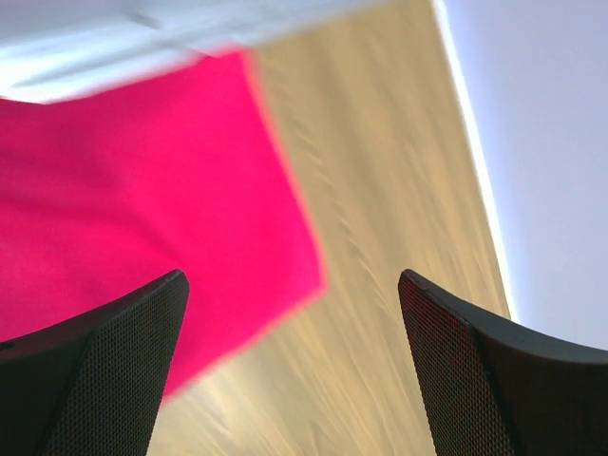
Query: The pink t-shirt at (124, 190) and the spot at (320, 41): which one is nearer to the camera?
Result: pink t-shirt at (124, 190)
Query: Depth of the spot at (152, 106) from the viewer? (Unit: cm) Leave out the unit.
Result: 24.5
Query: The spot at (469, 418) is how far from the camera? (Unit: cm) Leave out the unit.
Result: 8.6
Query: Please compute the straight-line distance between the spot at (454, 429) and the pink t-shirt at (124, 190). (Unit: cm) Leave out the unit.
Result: 22.2
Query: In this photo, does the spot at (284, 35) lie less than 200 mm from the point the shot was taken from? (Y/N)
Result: N
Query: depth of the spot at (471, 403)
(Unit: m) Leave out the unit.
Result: 0.085
